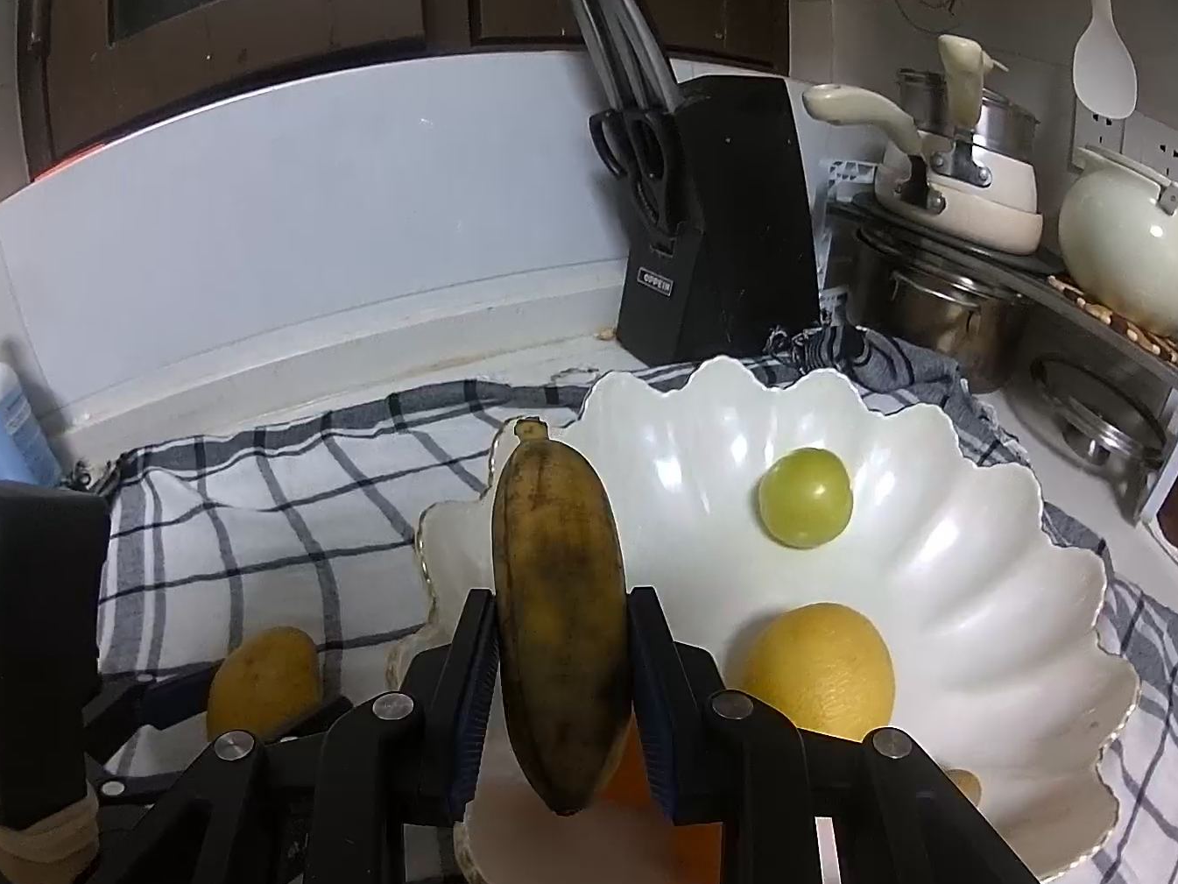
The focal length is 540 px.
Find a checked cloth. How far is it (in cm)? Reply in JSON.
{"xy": [281, 525], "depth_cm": 28.7}
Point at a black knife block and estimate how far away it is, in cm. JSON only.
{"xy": [734, 276], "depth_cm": 36.4}
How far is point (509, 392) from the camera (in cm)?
36.4
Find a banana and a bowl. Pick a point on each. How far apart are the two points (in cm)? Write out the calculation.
Banana: pixel (559, 572), depth ≈ 10.5 cm
Bowl: pixel (957, 580), depth ≈ 20.8 cm
Difference in the image plane ≈ 19.9 cm
Depth difference = 20.8 - 10.5 = 10.3 cm
Straight-line distance = sqrt(difference in the image plane^2 + depth difference^2) = sqrt(19.9^2 + 10.3^2) = 22.4 cm
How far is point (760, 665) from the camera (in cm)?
16.2
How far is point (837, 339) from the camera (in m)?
0.373
